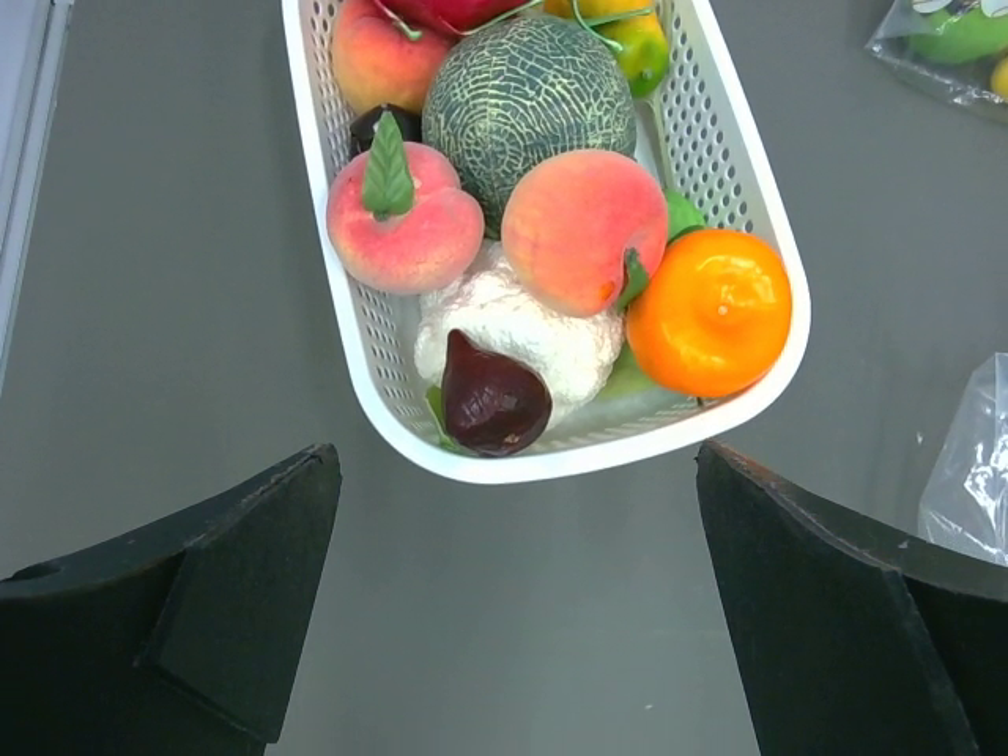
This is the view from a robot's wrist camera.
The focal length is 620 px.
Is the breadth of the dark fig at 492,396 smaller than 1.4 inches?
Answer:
no
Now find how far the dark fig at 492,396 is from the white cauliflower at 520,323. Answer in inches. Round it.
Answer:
About 2 inches.
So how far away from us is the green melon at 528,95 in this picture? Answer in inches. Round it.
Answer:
It's roughly 12 inches from the lens.
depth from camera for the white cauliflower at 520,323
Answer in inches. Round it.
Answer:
That's 12 inches.
